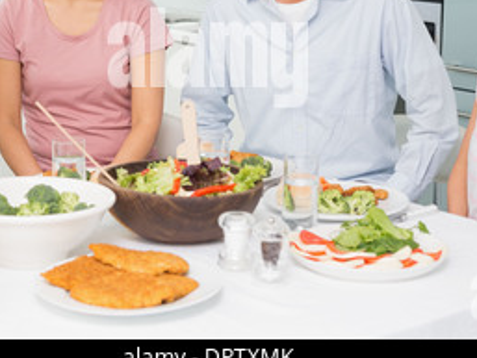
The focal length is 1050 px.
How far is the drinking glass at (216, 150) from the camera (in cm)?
199.5
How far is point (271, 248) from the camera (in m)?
1.576
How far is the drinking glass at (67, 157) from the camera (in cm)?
188.4
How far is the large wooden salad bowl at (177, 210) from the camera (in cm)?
171.1
